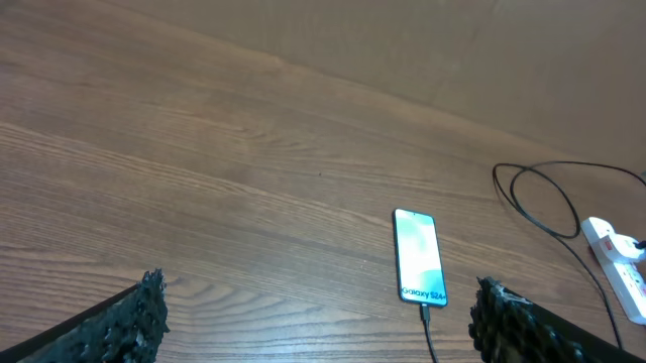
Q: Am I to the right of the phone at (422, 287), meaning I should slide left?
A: No.
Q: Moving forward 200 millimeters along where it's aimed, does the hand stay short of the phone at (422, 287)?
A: Yes.
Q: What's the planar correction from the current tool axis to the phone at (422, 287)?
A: Right 145 millimeters and down 281 millimeters.
